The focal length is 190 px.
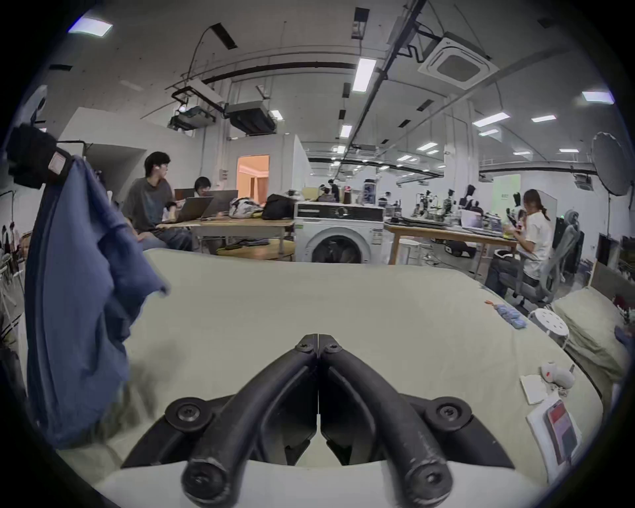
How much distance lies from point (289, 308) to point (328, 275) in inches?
11.99

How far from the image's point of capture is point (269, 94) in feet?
16.395

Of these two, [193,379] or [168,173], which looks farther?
[168,173]

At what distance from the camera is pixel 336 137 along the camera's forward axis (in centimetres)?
716.5

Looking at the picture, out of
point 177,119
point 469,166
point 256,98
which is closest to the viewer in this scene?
point 177,119

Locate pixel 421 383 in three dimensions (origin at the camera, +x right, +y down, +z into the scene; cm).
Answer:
(19.1, 23.7, 25.5)

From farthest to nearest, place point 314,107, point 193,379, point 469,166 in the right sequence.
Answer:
1. point 314,107
2. point 469,166
3. point 193,379

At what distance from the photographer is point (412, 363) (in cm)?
30.9

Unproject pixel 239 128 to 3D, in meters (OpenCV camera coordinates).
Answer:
(-2.312, -3.739, 4.452)

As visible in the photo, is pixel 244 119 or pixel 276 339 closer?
pixel 276 339

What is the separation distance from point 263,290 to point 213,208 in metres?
1.107

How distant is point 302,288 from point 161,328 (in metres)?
0.465

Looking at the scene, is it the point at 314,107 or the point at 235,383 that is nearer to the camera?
the point at 235,383

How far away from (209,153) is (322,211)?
5753 mm

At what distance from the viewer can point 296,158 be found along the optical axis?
19.709ft

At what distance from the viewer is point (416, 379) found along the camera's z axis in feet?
0.880

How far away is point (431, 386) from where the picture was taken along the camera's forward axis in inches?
9.60

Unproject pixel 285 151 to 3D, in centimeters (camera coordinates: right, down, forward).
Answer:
(-105.1, -335.8, 553.7)

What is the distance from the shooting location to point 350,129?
6.122m

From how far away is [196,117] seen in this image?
3653 millimetres

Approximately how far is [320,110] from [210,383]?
28.955 ft

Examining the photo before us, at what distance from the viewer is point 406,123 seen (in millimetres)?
6599

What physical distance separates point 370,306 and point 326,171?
26.615 ft
